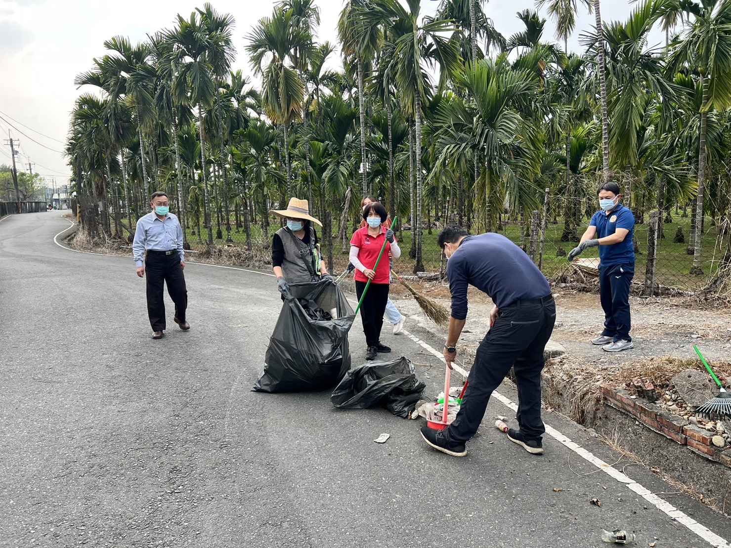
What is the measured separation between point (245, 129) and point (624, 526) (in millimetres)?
21987

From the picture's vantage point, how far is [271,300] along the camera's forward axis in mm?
9711

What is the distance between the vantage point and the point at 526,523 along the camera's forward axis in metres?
2.89

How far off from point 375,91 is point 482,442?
40.4ft

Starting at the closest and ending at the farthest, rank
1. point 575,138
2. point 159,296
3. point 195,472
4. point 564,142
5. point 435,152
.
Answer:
point 195,472 < point 159,296 < point 435,152 < point 575,138 < point 564,142

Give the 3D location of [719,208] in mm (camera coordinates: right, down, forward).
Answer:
(8799, -1632, 12805)

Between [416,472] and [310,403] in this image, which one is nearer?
[416,472]

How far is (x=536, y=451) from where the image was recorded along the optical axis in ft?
12.2

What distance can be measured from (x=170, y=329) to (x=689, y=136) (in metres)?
14.4

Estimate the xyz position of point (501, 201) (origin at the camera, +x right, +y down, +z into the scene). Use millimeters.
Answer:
(3006, -1607, 11406)

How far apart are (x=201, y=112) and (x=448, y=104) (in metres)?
11.3

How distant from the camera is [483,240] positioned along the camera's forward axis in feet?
12.0

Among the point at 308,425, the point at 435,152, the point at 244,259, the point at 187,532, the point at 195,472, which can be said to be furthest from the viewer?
the point at 244,259

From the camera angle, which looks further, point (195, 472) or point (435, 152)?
point (435, 152)

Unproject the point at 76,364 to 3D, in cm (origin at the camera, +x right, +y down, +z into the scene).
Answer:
(-319, 100, 570)

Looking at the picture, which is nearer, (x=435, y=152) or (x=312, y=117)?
(x=435, y=152)

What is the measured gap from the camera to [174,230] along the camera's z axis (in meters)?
6.96

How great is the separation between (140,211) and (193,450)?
37.1 m

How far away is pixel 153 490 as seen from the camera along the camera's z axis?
3.23m

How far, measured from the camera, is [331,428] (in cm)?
412

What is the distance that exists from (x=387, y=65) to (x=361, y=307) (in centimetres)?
951

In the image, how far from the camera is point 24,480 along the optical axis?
131 inches

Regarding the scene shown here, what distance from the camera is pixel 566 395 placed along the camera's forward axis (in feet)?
15.5
